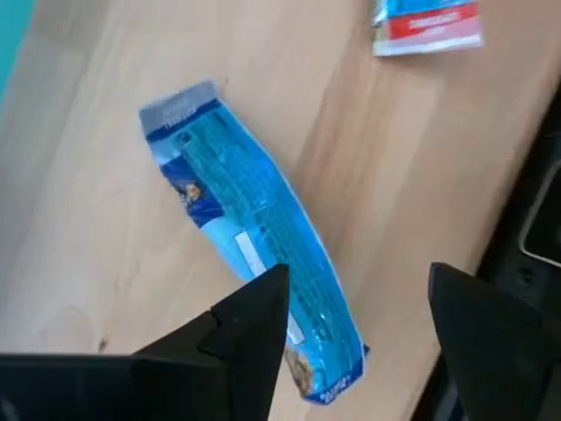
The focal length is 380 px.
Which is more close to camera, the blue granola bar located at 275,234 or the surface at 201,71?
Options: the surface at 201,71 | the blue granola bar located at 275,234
the blue granola bar located at 275,234
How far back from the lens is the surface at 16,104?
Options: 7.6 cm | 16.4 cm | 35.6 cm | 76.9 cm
16.4 cm
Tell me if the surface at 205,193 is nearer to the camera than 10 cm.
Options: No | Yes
No
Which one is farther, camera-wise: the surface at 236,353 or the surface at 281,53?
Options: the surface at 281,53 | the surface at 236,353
the surface at 281,53
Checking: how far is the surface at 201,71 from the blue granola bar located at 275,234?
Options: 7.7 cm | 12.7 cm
7.7 cm
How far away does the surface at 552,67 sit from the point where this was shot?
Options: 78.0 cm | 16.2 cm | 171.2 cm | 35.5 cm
16.2 cm
